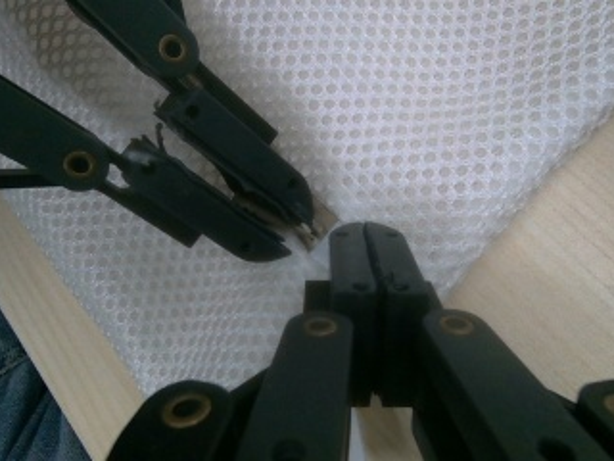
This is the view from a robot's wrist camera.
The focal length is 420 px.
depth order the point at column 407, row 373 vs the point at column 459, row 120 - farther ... The point at column 459, row 120
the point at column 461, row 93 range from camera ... 4 in
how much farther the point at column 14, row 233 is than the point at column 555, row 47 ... 2 in
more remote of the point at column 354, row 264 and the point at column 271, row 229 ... The point at column 271, row 229
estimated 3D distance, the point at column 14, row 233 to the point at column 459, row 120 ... 6 in
